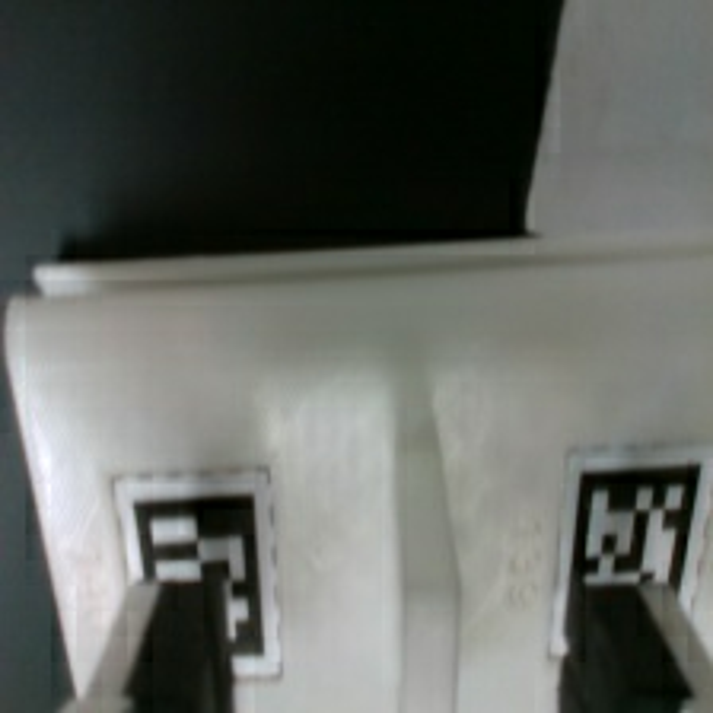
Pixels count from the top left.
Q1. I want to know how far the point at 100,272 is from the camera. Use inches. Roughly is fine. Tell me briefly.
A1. Close to 3 in.

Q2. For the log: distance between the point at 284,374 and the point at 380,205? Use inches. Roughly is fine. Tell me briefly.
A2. Estimated: 1 in.

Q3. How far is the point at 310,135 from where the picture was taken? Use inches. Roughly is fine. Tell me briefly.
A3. 3 in, roughly.

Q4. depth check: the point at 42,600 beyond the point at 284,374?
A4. Yep.

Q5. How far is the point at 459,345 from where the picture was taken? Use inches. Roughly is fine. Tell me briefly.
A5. The point at 459,345 sits about 3 in away.

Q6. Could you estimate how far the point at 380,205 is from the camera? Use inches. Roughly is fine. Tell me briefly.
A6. The depth is 3 in.

